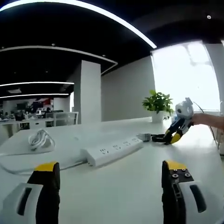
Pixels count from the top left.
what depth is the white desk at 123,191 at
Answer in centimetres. 12 cm.
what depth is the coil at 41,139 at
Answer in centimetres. 31 cm.
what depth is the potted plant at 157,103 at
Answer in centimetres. 97 cm.
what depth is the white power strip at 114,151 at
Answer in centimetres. 25 cm.
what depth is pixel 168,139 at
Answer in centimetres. 34 cm.
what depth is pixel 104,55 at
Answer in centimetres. 273 cm.
